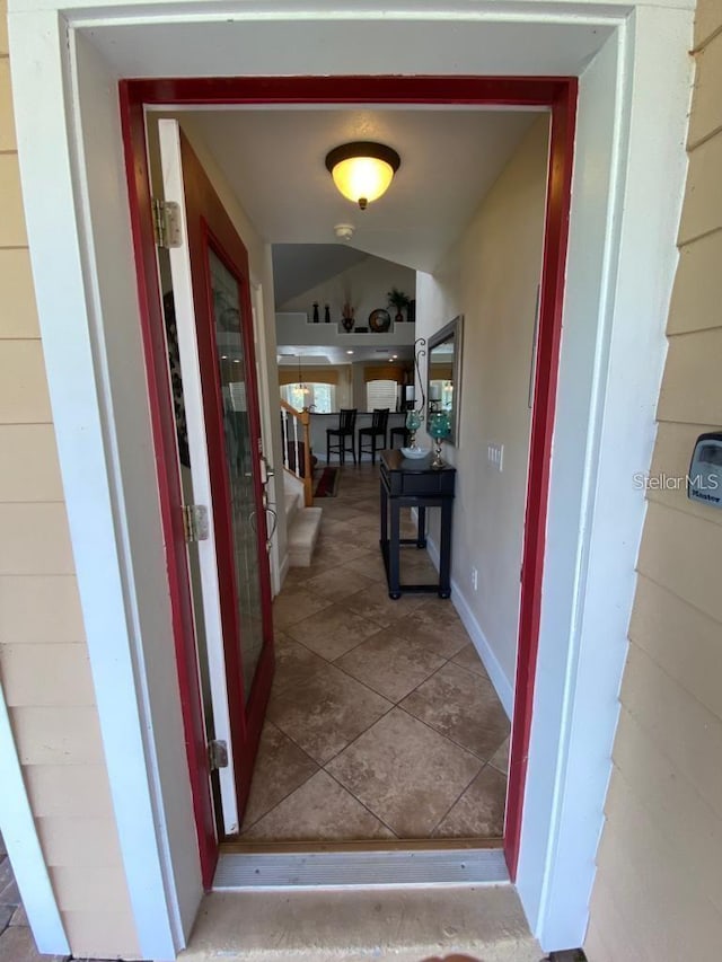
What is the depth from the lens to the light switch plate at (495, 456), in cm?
195.1
